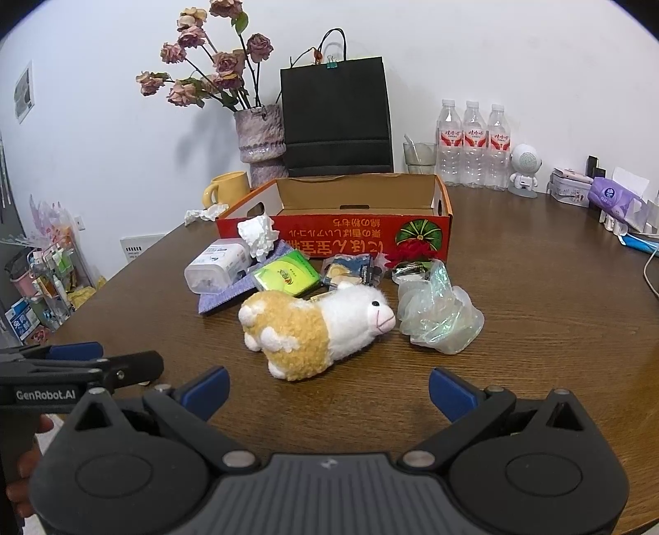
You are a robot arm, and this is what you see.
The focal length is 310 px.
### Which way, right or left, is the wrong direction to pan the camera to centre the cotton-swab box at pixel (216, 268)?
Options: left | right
right

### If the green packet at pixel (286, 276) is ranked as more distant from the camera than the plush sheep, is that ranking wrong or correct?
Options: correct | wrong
correct

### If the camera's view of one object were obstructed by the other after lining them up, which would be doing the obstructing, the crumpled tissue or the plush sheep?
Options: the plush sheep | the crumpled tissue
the plush sheep

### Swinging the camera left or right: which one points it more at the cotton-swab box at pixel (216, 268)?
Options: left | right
left

